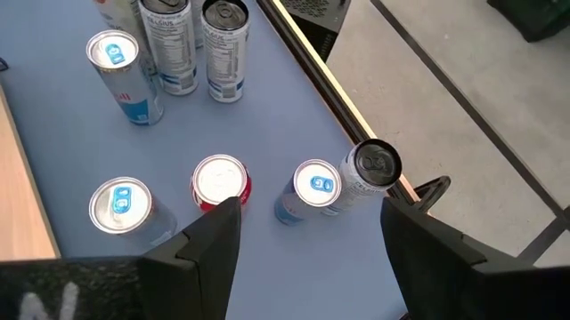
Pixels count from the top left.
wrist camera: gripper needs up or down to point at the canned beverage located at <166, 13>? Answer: Up
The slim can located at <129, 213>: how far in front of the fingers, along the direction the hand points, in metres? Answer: 0.128 meters
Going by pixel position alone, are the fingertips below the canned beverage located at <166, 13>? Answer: Yes
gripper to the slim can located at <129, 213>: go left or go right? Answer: Left
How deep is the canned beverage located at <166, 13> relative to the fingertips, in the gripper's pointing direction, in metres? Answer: 0.260 meters
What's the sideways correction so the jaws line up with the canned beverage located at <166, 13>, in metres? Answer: Left by 0.147 meters
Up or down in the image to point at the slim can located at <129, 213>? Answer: Down
